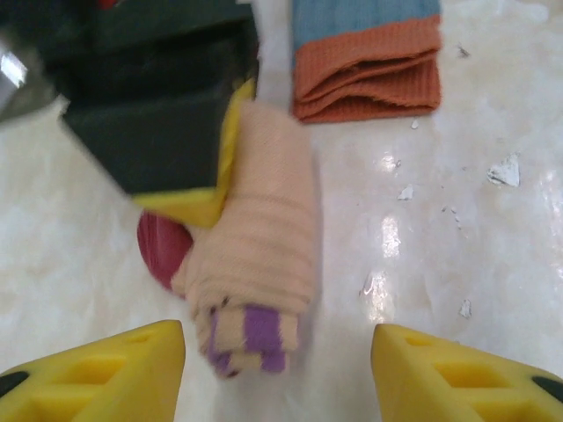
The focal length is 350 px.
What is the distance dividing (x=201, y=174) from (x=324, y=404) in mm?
105

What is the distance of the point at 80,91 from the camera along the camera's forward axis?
111 mm

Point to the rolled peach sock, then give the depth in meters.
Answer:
(264, 229), 0.127 meters

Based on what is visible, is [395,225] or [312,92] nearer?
[395,225]

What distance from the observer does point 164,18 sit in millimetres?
80

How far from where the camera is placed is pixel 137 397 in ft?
0.214

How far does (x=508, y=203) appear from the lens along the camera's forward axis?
0.482 feet

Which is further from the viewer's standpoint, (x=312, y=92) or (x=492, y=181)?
(x=312, y=92)

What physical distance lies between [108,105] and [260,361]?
0.313ft

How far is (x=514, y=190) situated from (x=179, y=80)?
0.142 metres

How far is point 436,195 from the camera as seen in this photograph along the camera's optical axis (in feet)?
0.515

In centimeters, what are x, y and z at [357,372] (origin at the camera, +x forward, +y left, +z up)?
(14.1, -3.4, -6.5)

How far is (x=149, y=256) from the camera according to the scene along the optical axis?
0.568ft

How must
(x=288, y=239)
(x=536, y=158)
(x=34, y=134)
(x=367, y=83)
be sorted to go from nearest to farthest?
(x=288, y=239)
(x=536, y=158)
(x=367, y=83)
(x=34, y=134)

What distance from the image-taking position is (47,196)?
233 mm

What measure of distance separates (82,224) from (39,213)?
0.042 m

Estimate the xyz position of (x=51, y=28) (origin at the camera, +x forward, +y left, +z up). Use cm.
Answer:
(8.0, 5.3, 4.4)

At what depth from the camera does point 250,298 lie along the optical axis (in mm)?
117
